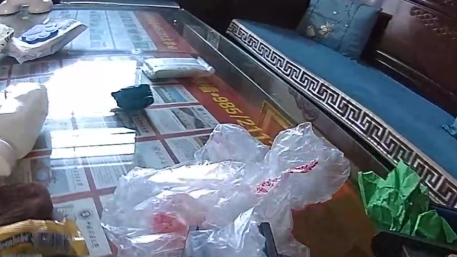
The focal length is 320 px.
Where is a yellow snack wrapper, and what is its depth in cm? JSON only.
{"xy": [19, 248], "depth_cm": 19.6}
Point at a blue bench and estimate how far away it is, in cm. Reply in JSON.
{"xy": [384, 100], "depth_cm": 107.0}
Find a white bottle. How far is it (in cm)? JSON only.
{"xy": [16, 126], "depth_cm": 28.5}
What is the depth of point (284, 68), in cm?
127.7
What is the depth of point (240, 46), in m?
1.54
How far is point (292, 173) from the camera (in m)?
0.14
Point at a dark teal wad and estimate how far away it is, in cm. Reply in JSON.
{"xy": [132, 97], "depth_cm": 43.1}
